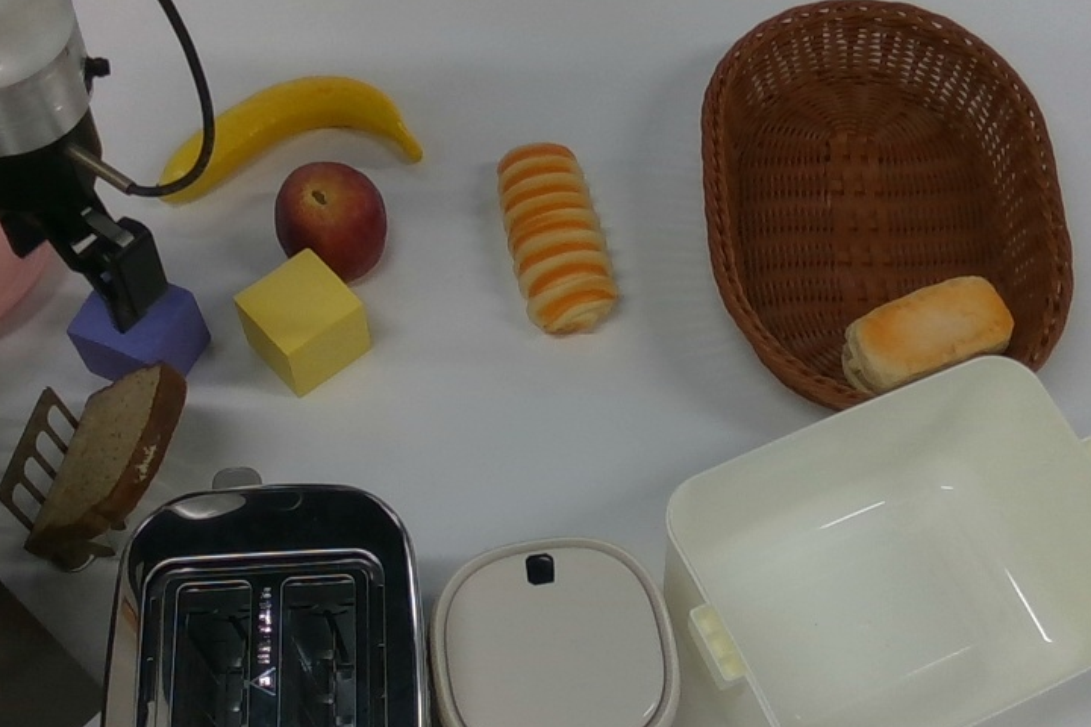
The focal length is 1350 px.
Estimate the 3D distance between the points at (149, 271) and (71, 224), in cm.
4.8
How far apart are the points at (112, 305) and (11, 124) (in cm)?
16.5
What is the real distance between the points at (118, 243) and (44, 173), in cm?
5.5
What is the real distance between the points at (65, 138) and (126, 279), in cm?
8.6
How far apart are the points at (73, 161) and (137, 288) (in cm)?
9.4
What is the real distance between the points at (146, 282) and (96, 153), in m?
0.084
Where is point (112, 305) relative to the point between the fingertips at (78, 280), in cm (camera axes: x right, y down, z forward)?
3.4, 2.0, -4.0
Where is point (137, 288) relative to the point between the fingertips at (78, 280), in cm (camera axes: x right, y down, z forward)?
5.5, 1.3, -6.1
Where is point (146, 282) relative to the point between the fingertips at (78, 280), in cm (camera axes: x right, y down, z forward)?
6.0, 0.9, -5.8
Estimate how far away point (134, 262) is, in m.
0.739
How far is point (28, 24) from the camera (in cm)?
60.6
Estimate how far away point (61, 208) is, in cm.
71.3
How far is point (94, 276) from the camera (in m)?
0.765
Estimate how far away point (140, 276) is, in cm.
75.1
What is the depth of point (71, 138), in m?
0.687
